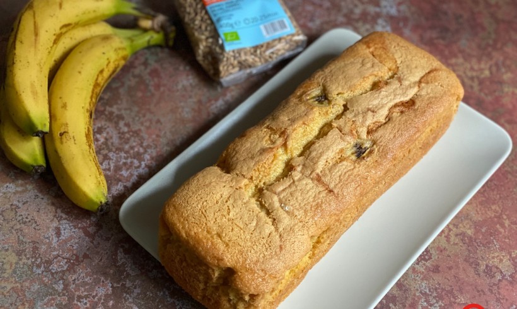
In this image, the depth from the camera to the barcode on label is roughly 74 centimeters.
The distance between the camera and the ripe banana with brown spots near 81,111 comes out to 66 centimeters.
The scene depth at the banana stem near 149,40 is 74 centimeters.
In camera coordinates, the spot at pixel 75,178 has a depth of 62 centimeters.
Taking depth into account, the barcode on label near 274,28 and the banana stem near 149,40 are 12 centimeters apart.
